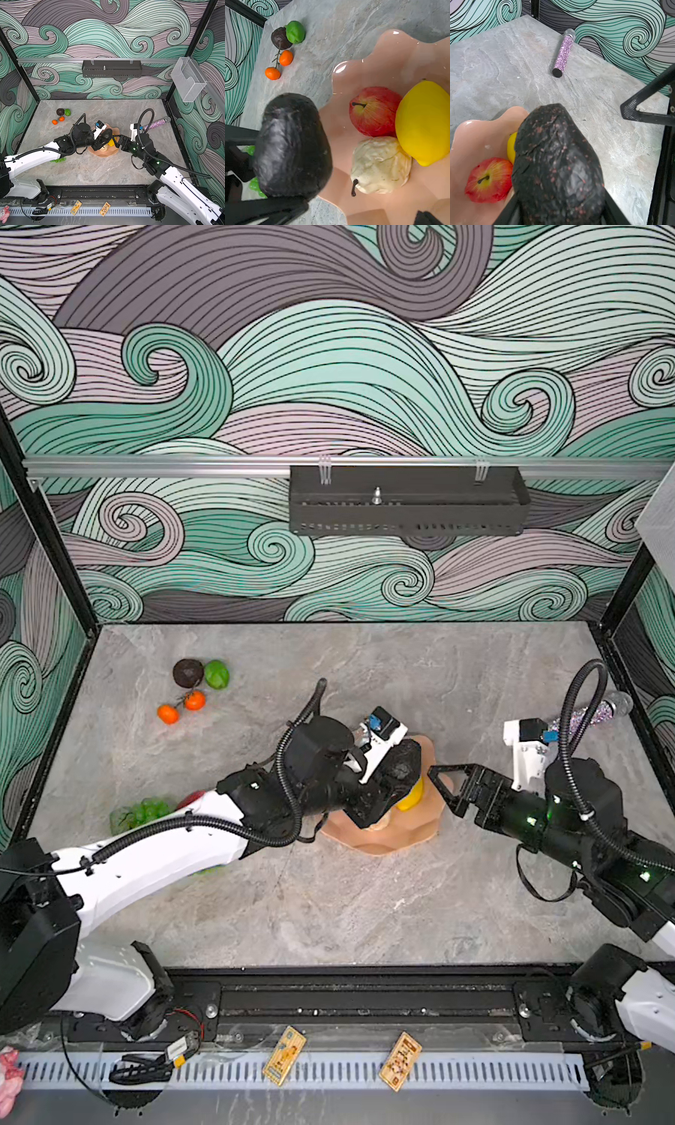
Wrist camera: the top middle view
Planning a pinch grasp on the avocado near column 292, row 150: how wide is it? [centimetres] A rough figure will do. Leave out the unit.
5

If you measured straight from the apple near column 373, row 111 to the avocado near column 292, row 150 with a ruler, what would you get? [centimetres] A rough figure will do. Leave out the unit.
16

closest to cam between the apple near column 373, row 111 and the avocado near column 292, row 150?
avocado

